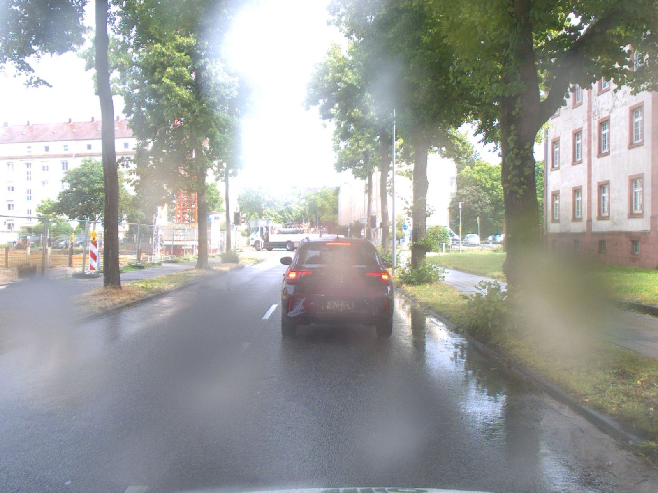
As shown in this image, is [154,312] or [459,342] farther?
[154,312]

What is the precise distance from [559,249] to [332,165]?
53.6ft

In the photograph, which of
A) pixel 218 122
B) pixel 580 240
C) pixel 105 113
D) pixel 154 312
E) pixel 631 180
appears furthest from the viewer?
pixel 580 240

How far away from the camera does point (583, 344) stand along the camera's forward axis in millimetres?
8645

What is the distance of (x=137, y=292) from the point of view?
56.9 ft

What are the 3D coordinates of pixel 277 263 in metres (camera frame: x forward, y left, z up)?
(9.84, 0.76, -0.25)

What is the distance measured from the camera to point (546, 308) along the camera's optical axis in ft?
31.4

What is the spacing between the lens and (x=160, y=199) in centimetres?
2761

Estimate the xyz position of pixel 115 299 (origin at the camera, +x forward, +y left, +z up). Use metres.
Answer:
(15.85, 5.06, -1.20)

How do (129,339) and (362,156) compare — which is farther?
(362,156)

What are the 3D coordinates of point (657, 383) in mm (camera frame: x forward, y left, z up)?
(6666, -3319, -1318)

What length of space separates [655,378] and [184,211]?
61.4 meters

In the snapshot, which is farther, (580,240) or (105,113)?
(580,240)

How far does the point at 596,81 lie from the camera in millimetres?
9489

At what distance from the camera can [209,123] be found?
27457mm

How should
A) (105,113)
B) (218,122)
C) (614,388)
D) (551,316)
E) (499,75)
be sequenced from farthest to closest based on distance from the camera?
1. (218,122)
2. (105,113)
3. (499,75)
4. (551,316)
5. (614,388)

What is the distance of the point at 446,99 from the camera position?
20484 mm

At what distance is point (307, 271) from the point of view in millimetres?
9844

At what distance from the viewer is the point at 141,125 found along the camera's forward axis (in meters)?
29.0

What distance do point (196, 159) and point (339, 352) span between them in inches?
776

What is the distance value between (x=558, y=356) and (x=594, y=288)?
30.7 ft

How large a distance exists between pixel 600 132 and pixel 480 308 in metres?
30.3

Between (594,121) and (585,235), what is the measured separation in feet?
20.8
